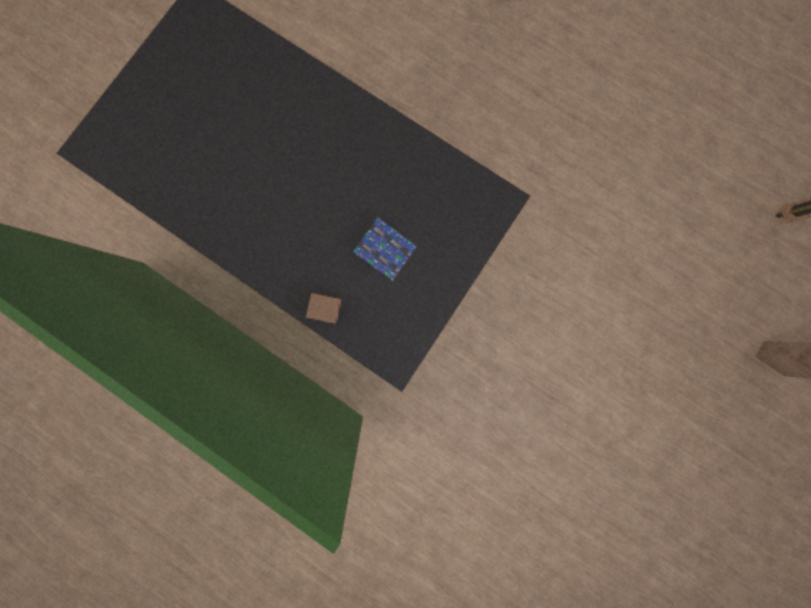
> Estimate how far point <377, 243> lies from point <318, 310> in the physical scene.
22.7 cm
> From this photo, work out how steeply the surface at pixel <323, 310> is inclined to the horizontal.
0 degrees
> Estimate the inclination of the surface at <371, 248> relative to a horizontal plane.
11 degrees
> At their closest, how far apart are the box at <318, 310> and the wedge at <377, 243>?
11.7 cm
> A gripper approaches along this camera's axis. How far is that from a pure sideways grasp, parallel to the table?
86 degrees
